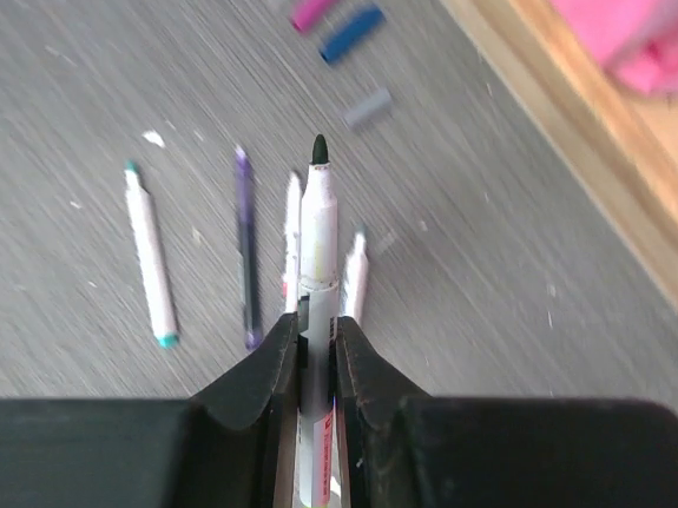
> Say which is more distant from the camera: pixel (601,472) or pixel (224,92). Format: JSON
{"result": "pixel (224,92)"}
> Estimate the distance between the camera and pixel (90,196). Report lengths in millimetres. Format: JSON
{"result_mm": 278}
> pixel (218,137) further than 520 mm from cam
Format: JSON
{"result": false}
> How much distance separates the camera from pixel (500,258), in millimetres? Format: JSON
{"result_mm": 282}
> Estimate the distance that separates pixel (251,242) and pixel (601,472). Report lengths in millimetres. Format: JSON
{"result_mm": 254}
